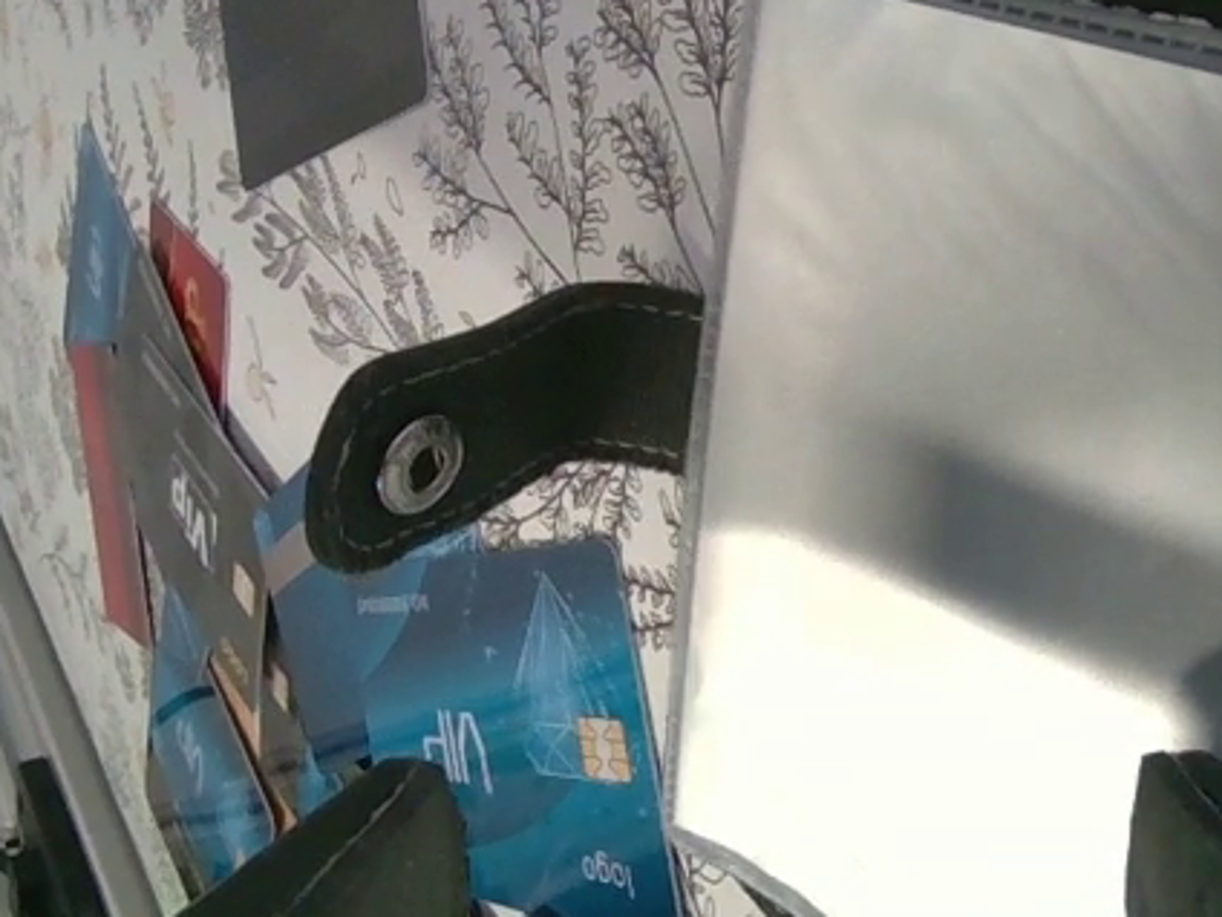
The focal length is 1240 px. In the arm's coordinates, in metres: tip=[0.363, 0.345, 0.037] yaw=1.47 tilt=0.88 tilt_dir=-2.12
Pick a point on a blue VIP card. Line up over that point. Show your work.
Blue VIP card: at (505, 687)
Spot straight below the gripper: (962, 757)
Offset right in the image ~ -0.094 m
Offset up in the image ~ -0.020 m (measured in the arm's xy plane; from this camera angle, the point appears above the landing spot)
Image right, in the arm's axes = (cos(yaw), sin(yaw)) = (cos(1.47), sin(1.47)) = (0.101, 0.995)
Image up, in the arm's axes = (-sin(yaw), cos(yaw)) = (-0.995, 0.101)
Move = offset right * image right + offset up * image up = -0.094 * (0.101, 0.995) + (-0.020) * (-0.995, 0.101) = (0.010, -0.096) m
New position = tip + move = (0.363, 0.345) + (0.010, -0.096) = (0.373, 0.249) m
Length of the move = sqrt(0.010**2 + (-0.096)**2) = 0.097 m
Lined up already (within 0.02 m)? 0.097 >= 0.02, so no
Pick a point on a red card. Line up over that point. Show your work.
Red card: at (191, 275)
Spot straight below the gripper: (962, 757)
Offset right in the image ~ -0.230 m
Offset up in the image ~ 0.041 m
Image right, in the arm's axes = (cos(yaw), sin(yaw)) = (cos(1.47), sin(1.47)) = (0.101, 0.995)
Image up, in the arm's axes = (-sin(yaw), cos(yaw)) = (-0.995, 0.101)
Move = offset right * image right + offset up * image up = -0.230 * (0.101, 0.995) + 0.041 * (-0.995, 0.101) = (-0.064, -0.225) m
New position = tip + move = (0.363, 0.345) + (-0.064, -0.225) = (0.299, 0.120) m
Length of the move = sqrt((-0.064)**2 + (-0.225)**2) = 0.234 m
Lined up already (within 0.02 m)? 0.234 >= 0.02, so no
